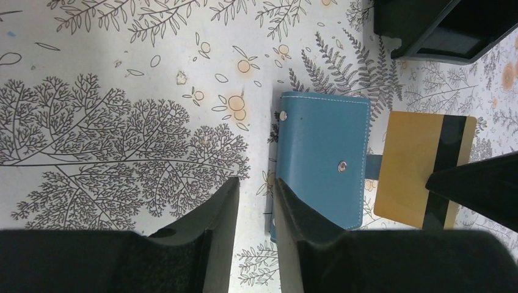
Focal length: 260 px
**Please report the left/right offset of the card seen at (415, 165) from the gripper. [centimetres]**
Right 11.5 cm.

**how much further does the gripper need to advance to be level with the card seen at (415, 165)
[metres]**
0.031 m.

